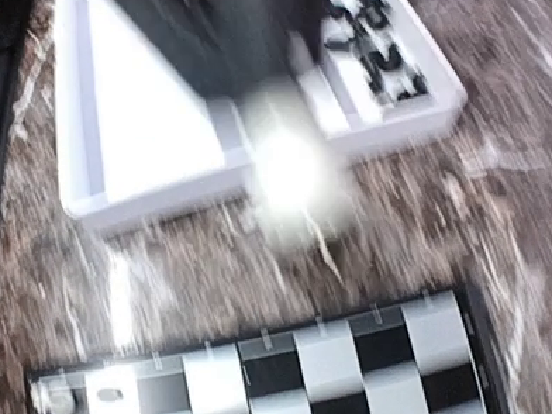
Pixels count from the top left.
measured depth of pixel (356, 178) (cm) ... 31.9
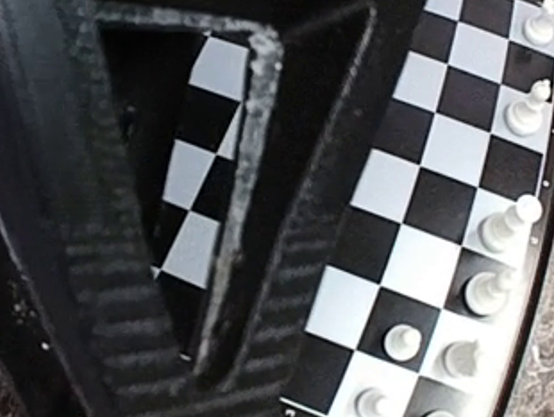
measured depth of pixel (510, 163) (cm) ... 30.1
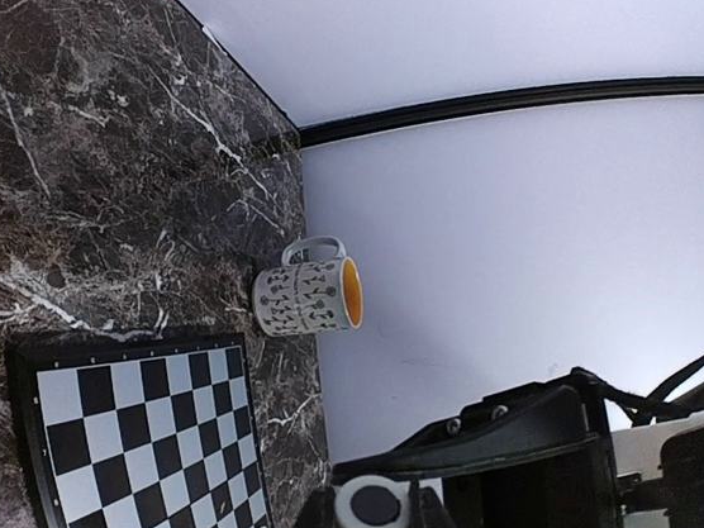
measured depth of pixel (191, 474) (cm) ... 32.3
